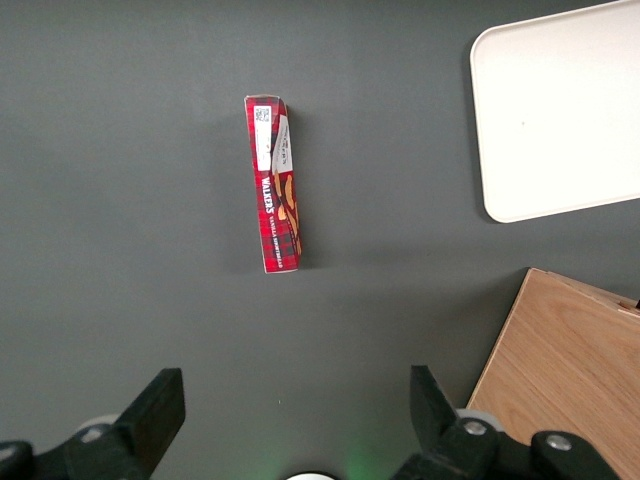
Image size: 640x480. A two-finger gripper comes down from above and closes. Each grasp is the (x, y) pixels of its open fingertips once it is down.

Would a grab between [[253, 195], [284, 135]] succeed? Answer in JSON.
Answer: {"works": false, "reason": "slips"}

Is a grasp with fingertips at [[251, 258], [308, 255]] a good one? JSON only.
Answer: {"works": false, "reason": "off_balance"}

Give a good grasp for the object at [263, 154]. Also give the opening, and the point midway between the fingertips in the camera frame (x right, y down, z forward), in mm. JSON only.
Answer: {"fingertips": [[241, 169], [299, 188]], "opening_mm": 74, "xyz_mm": [-63, -80, 469]}

